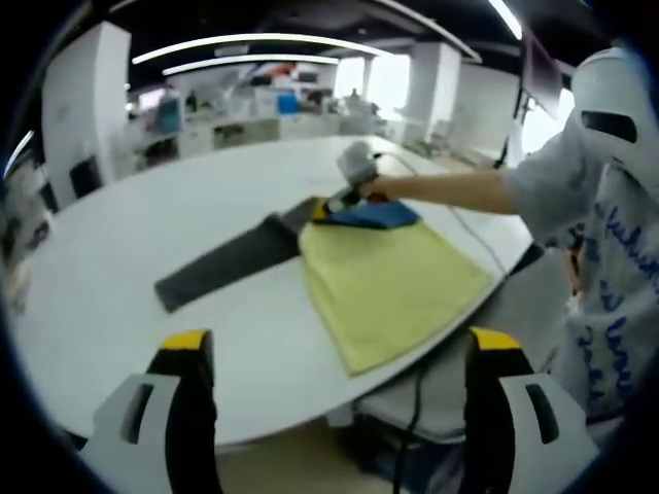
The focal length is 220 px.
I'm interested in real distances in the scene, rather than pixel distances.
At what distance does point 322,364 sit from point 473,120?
537.5cm

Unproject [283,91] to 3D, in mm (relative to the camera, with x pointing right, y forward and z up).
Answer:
(-1379, 4560, 3813)

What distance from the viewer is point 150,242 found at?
0.393 meters

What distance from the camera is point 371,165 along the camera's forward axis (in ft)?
1.280

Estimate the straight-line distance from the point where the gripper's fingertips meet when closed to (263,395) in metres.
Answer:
0.190

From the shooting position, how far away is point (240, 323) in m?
0.290

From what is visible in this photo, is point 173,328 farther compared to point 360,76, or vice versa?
point 360,76

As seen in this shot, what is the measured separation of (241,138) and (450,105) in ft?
14.828

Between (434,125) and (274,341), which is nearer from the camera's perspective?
(274,341)

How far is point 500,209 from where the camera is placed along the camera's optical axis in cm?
29.7

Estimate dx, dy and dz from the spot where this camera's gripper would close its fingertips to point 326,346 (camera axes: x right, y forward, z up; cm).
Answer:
(-1.2, 15.6, -9.7)

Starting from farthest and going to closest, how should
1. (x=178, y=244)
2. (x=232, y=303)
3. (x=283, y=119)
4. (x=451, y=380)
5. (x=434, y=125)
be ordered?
(x=434, y=125) > (x=283, y=119) > (x=178, y=244) > (x=232, y=303) > (x=451, y=380)

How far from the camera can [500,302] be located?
1.149 ft

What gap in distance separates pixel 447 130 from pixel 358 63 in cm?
339.1

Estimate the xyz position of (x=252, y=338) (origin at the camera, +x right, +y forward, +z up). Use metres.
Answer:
(-0.121, 0.275, -0.140)

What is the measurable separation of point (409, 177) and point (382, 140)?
42.54 inches

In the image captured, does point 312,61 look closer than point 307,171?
No

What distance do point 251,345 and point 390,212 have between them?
0.457 m

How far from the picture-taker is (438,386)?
23.1 centimetres

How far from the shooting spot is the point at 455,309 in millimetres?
340

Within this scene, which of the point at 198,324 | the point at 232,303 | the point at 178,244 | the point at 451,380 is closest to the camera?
the point at 451,380

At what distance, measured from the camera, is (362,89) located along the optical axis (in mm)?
4936

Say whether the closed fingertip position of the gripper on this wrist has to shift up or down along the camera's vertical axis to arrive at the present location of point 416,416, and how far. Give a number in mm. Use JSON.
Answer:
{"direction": "down", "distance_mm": 143}

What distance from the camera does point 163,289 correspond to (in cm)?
30.3

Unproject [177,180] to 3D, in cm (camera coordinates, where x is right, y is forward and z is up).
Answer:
(-62.0, 66.2, 23.0)

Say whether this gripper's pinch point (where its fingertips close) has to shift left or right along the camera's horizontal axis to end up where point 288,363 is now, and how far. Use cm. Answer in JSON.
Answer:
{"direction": "left", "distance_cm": 6.2}

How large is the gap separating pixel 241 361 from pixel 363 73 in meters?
6.529
